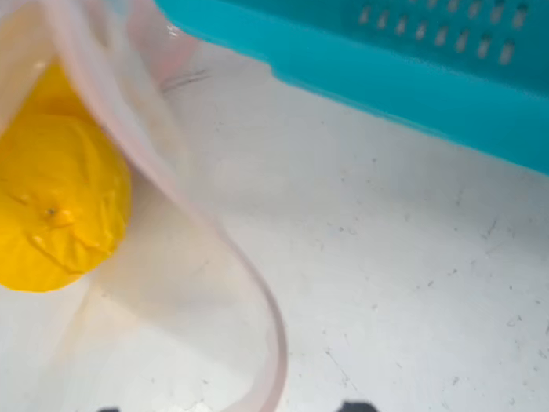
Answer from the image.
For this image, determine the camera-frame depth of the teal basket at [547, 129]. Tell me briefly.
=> 126mm.
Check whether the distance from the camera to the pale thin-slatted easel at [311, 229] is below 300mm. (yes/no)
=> The camera can't see the pale thin-slatted easel from here.
